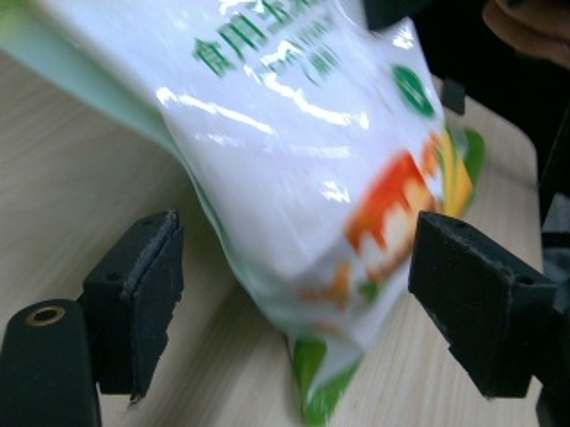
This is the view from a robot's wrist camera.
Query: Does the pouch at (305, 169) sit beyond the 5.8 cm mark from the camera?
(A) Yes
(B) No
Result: (A)
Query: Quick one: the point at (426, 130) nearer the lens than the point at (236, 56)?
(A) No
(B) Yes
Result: (A)
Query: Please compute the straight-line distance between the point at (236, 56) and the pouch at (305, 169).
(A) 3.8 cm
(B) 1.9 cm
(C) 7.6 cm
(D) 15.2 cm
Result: (A)
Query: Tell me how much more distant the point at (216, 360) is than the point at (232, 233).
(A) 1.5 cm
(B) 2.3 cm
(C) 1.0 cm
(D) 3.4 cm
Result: (D)
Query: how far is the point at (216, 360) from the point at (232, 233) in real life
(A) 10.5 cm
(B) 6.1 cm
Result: (B)
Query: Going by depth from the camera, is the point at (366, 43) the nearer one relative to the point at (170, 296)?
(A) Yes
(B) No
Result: (B)
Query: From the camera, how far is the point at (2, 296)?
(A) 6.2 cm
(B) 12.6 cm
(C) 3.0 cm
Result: (B)
